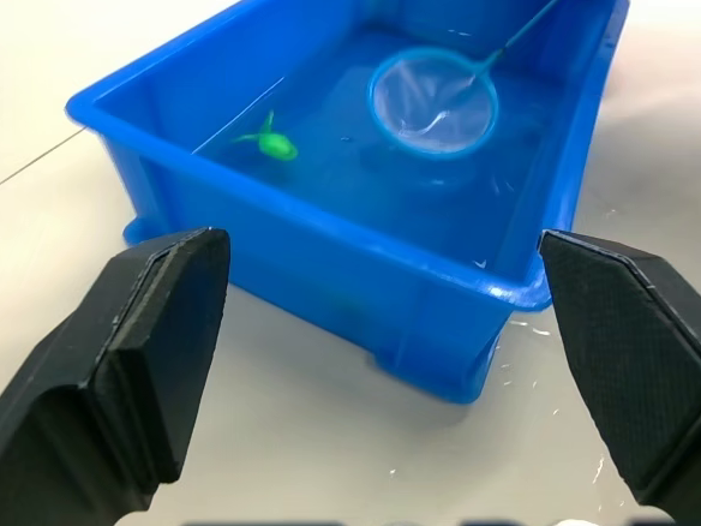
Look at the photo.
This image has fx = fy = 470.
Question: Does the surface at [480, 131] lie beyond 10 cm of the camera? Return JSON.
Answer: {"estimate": true}

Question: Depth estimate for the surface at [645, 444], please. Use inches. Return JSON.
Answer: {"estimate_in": 2.5}

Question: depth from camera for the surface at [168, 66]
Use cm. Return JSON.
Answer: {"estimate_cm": 21.6}

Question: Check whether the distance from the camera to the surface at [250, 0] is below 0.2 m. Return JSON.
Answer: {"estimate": false}

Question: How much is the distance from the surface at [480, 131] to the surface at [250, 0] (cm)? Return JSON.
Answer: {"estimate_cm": 14.4}

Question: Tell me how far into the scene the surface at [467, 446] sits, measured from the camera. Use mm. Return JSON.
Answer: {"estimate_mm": 192}

